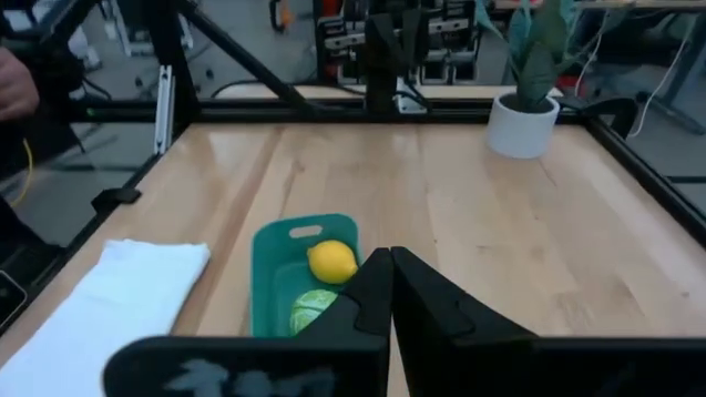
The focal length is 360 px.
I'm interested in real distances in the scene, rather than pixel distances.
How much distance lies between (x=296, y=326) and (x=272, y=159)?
330 millimetres

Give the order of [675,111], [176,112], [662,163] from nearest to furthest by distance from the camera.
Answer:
[176,112], [662,163], [675,111]

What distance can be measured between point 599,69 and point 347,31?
2.723 meters

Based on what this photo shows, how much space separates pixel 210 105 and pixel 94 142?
2184mm

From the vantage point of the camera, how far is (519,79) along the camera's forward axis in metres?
0.501

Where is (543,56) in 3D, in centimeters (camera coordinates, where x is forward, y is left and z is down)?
(45.1, -24.1, -18.0)

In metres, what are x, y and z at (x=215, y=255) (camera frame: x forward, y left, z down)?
(0.407, 0.156, 0.065)

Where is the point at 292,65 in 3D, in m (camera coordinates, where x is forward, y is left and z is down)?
(3.011, 0.511, -1.108)

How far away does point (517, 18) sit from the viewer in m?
0.472

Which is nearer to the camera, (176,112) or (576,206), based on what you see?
(576,206)

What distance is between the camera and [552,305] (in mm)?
347

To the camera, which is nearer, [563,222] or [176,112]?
[563,222]

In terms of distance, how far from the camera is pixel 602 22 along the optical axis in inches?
86.43

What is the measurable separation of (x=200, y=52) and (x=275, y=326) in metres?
3.608

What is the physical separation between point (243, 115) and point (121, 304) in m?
0.405

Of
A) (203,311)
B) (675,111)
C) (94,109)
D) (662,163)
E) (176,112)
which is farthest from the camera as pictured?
(675,111)

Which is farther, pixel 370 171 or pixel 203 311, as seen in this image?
pixel 370 171

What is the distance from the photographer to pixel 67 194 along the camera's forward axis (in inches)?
74.86

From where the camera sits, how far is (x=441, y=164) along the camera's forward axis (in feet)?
1.790

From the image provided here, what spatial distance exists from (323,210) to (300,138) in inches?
7.83

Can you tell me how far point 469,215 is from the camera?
0.453 m

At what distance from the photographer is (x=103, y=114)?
2.265 feet

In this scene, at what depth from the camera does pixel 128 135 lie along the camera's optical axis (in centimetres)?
241.3
